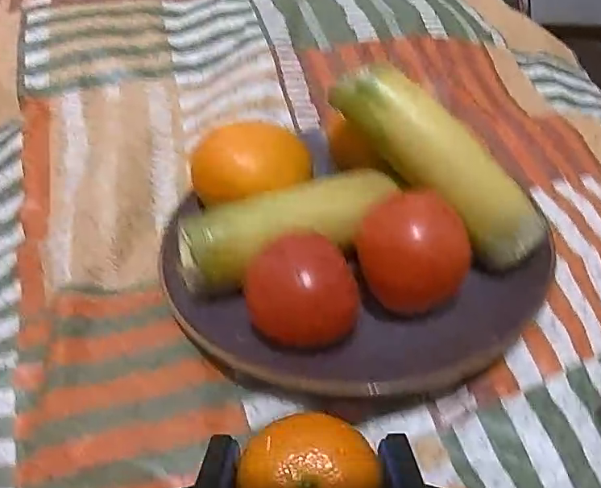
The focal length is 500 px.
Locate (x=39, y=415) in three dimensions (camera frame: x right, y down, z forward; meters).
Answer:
(-0.119, 0.073, 0.192)

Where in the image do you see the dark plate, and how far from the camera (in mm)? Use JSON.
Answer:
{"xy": [503, 320], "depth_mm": 194}

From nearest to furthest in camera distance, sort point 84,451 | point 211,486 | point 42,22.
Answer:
point 211,486 → point 84,451 → point 42,22

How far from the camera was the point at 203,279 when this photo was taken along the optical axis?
208mm

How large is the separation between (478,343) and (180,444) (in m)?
0.127

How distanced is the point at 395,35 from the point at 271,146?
200 mm

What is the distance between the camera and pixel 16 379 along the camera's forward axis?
0.206 m

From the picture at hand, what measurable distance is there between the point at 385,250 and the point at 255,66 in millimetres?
211

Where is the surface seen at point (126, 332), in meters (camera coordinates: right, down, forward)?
(-0.081, 0.039, 0.216)

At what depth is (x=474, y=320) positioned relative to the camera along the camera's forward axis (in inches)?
7.99

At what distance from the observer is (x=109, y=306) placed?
0.227 m

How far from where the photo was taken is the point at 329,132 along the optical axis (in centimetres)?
27.2

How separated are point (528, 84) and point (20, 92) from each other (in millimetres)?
411

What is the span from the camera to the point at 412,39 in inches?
14.72

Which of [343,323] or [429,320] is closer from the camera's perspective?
[343,323]

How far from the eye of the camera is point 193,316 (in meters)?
0.207

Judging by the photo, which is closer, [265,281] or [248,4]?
[265,281]

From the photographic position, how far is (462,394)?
0.646 ft
